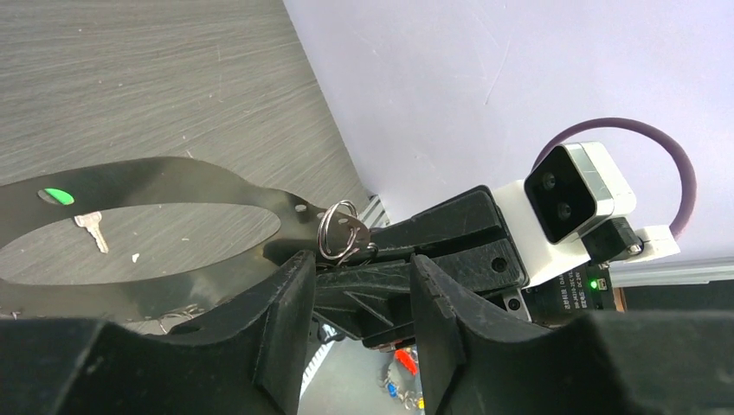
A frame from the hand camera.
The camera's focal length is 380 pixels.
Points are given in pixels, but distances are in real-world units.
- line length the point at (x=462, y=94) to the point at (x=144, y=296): 67.8 centimeters.
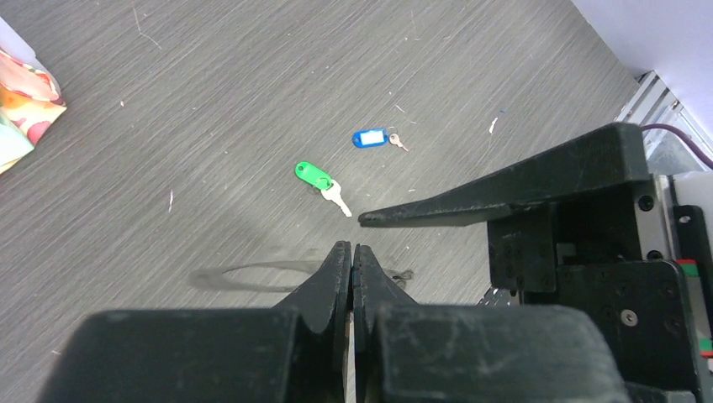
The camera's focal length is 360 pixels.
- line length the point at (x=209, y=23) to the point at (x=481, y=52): 38.5 centimeters.
